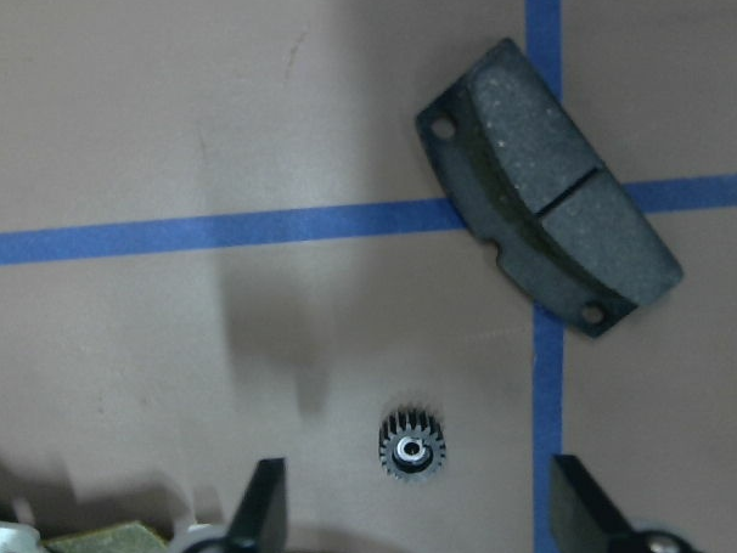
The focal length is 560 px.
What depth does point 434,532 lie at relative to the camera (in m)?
0.198

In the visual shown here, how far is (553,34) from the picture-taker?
0.158 meters

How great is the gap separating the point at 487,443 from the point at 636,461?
52mm

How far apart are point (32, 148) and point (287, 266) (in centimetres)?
8.2

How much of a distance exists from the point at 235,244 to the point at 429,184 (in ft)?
0.203

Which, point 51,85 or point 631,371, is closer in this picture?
point 51,85

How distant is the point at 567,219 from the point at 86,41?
144 mm

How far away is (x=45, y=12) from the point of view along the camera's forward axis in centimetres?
15.7

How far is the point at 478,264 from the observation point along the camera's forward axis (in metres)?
0.175

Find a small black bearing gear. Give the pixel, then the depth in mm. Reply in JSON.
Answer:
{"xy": [411, 444], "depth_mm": 184}

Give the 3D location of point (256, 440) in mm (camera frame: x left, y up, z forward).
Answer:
(38, -55, 189)

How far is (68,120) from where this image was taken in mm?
164

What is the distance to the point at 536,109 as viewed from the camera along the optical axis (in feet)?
0.501

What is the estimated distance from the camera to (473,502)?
19.6cm

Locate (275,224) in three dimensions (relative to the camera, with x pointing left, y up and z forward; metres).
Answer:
(0.028, 0.016, 0.171)

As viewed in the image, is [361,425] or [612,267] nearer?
[612,267]

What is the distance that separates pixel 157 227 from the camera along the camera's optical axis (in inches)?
6.76

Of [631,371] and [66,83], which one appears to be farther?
[631,371]
